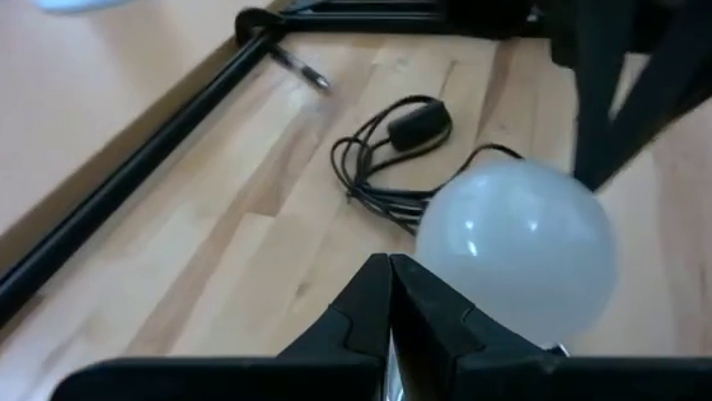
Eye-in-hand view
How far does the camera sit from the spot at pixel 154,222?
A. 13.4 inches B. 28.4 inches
A. 13.4 inches
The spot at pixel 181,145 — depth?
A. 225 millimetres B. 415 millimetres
B. 415 millimetres
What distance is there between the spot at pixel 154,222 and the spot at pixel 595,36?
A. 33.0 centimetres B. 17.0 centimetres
A. 33.0 centimetres
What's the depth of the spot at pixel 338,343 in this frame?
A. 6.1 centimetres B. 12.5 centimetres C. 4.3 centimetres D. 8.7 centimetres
A. 6.1 centimetres
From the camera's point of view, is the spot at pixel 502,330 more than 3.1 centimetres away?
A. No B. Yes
B. Yes
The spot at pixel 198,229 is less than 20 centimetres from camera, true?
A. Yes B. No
B. No
